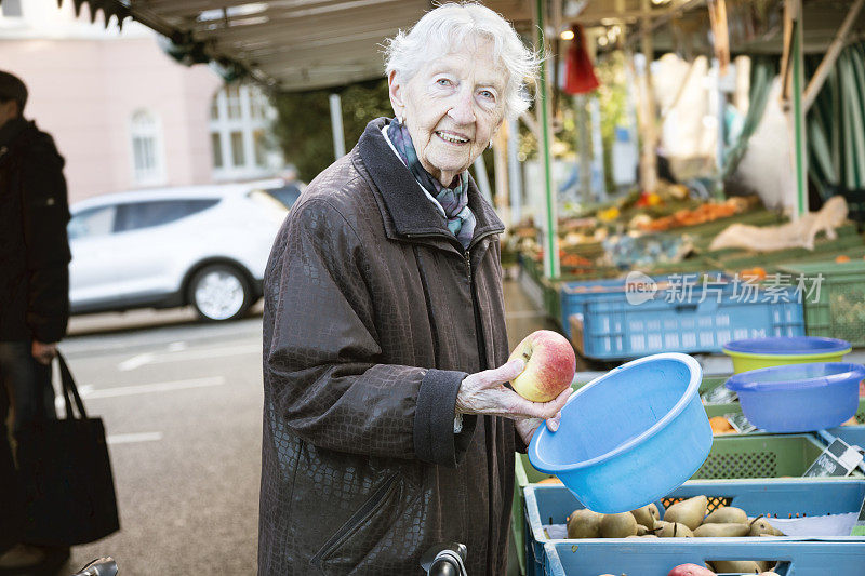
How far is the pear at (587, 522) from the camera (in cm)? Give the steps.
Edge pixels: (566, 524), (601, 524)
Physical size ~ 8.1 cm
Size in the image = 601 - 566 = 35 px
Focal length ~ 910 px
Distance = focal length * physical size / size in the image = 910 * 8.1 / 35 = 210.6 cm
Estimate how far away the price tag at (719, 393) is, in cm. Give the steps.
Edge pixels: (703, 403), (735, 392)
Physical size ~ 11.3 cm
Size in the image = sqrt((735 - 703)**2 + (403 - 392)**2) = 34 px
Distance = focal length * physical size / size in the image = 910 * 11.3 / 34 = 302.4 cm
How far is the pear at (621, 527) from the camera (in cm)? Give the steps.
Edge pixels: (599, 528), (637, 523)
Physical size ~ 9.0 cm
Size in the image = sqrt((637 - 599)**2 + (528 - 523)**2) = 38 px
Distance = focal length * physical size / size in the image = 910 * 9.0 / 38 = 215.5 cm
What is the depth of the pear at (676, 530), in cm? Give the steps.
Edge pixels: (654, 530), (692, 530)
Physical size ~ 9.1 cm
Size in the image = 692 - 654 = 38 px
Distance = focal length * physical size / size in the image = 910 * 9.1 / 38 = 217.9 cm
